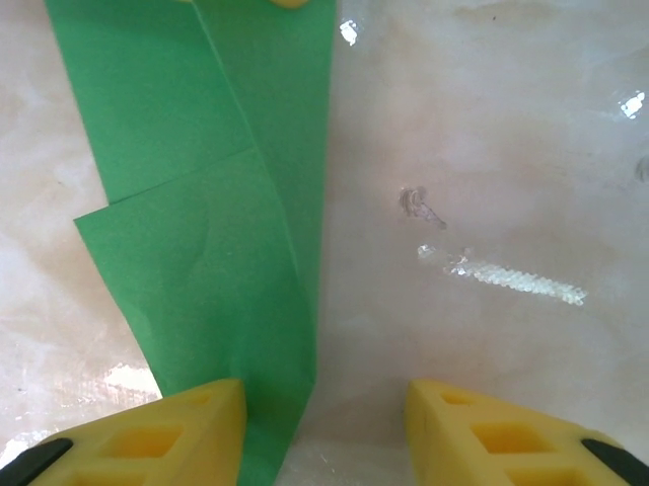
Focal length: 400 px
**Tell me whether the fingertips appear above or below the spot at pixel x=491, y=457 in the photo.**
Above.

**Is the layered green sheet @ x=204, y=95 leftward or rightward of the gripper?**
Left.

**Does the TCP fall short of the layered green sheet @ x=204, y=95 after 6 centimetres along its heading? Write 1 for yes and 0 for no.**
0

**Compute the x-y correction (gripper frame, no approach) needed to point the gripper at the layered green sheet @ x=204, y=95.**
Left 2.8 centimetres and up 6.4 centimetres.

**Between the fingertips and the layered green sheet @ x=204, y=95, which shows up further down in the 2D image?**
The fingertips.

